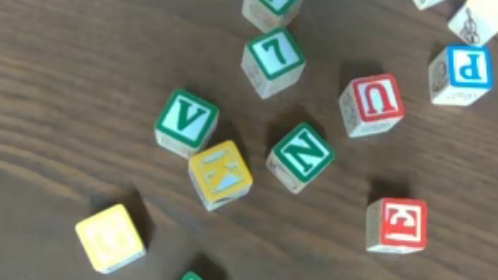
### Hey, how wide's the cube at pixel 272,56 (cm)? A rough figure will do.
Looks like 4 centimeters.

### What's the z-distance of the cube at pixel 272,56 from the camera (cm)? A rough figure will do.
The cube at pixel 272,56 sits about 34 centimeters away.

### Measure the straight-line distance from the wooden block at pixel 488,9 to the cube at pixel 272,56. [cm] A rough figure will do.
About 16 centimeters apart.

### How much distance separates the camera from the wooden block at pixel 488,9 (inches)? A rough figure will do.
Depth: 14 inches.

